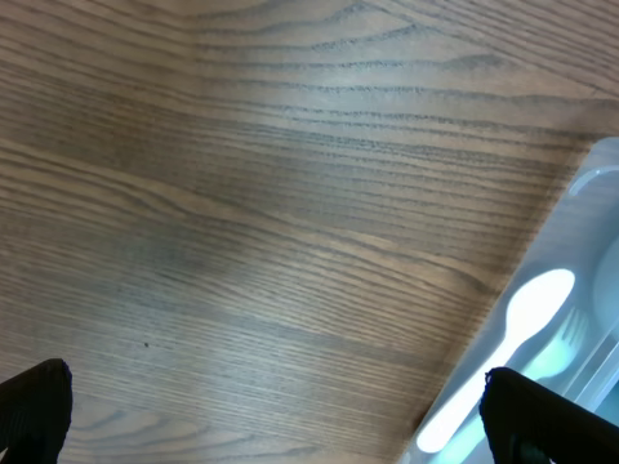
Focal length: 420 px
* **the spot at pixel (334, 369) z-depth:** 0.288 metres
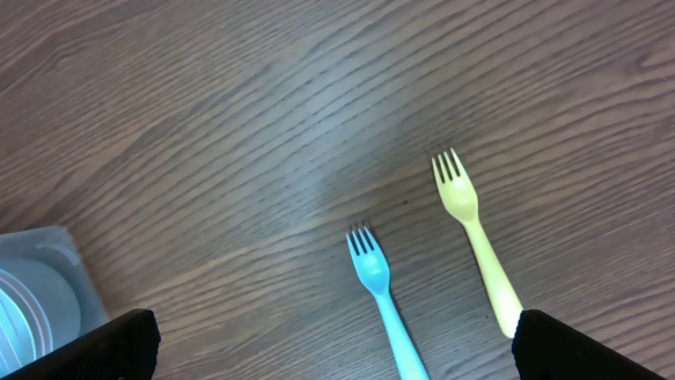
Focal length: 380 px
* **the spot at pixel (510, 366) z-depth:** 0.308 metres
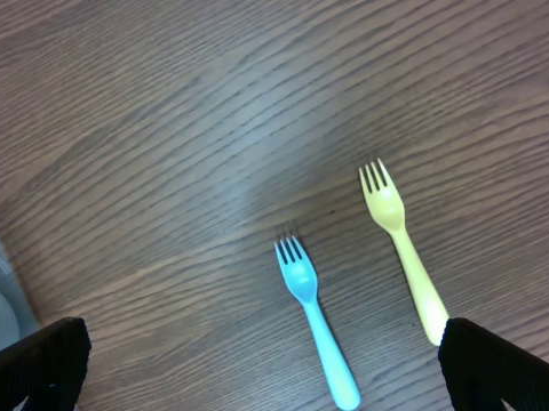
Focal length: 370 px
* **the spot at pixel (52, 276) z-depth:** 0.313 metres
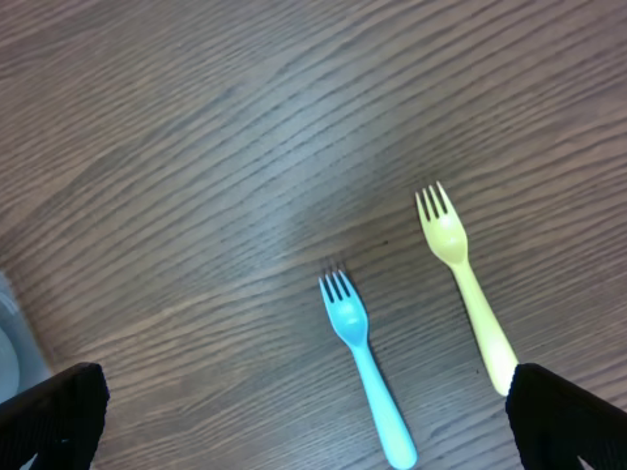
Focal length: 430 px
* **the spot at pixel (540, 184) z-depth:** 0.287 metres
